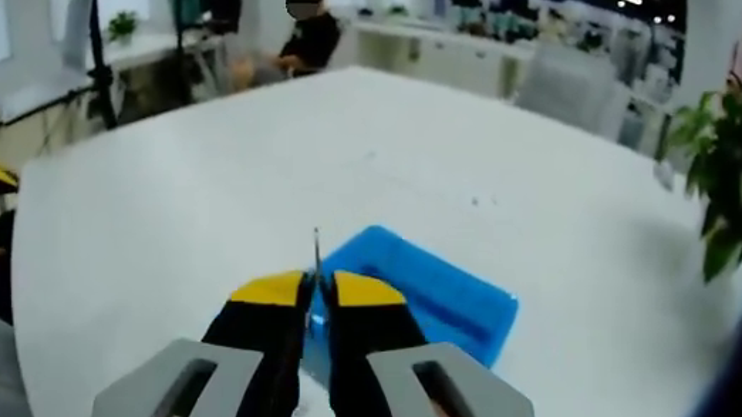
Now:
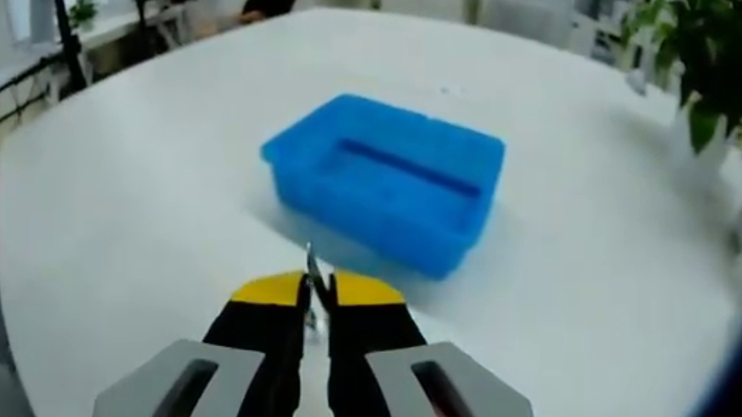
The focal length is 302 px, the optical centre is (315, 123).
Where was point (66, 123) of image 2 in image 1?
[88, 163]
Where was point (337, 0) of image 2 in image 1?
[376, 51]
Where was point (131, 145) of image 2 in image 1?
[150, 221]
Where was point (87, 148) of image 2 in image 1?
[106, 210]
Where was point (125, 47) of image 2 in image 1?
[160, 70]
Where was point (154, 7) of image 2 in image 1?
[193, 37]
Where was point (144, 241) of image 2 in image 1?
[158, 337]
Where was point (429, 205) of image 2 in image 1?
hidden
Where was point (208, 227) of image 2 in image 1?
hidden
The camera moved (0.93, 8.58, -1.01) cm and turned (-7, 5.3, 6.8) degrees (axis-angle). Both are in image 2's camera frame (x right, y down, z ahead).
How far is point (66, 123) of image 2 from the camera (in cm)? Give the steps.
Match in image 1: (88, 163)
Lens distortion: too large to triangulate
Estimated depth ≈ 42.9 cm
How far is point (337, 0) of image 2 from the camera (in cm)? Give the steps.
Match in image 1: (376, 51)
Lens distortion: small
With the camera's turn undone = (376, 51) rotated by (7, -5.3, -6.8) degrees = (338, 7)
Disparity in y = 7 - 0 = 7 px, too small to triangulate
Estimated depth ≈ 322.2 cm
